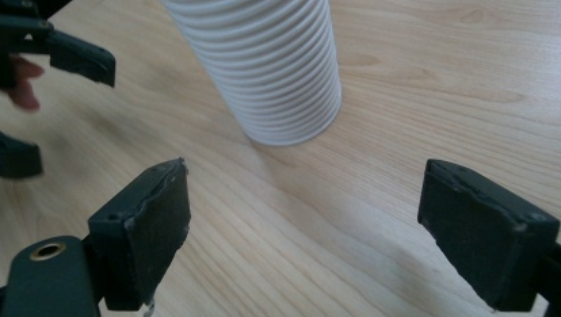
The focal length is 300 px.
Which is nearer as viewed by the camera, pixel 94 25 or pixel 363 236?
pixel 363 236

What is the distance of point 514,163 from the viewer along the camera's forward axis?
0.461 feet

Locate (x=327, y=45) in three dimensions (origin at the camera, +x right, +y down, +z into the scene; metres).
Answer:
(0.024, -0.057, 0.149)

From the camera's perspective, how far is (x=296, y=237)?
15.2cm

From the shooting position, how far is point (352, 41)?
0.217m

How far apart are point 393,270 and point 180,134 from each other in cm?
16.5

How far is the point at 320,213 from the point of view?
0.509ft

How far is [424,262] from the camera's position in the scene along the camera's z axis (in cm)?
13.0

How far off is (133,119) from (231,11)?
16.7cm

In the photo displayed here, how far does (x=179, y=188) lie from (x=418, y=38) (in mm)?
191

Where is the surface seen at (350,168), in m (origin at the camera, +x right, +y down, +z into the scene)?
(0.039, 0.006, 0.164)

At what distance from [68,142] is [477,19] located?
0.328 metres

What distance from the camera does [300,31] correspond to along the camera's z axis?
0.422ft

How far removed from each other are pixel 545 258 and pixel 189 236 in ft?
0.511

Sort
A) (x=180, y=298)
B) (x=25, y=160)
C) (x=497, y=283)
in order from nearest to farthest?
(x=497, y=283) → (x=25, y=160) → (x=180, y=298)

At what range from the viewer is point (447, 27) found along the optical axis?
19.8 cm

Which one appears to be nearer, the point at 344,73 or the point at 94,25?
the point at 344,73

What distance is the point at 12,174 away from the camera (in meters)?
0.127

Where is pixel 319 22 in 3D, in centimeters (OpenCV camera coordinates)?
(1.8, -6.3, 13.6)

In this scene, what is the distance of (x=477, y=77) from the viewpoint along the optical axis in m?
0.171

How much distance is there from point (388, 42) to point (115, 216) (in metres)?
0.204

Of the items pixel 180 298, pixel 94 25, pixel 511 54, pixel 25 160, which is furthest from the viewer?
pixel 94 25

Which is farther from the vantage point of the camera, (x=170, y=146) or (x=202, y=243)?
(x=170, y=146)
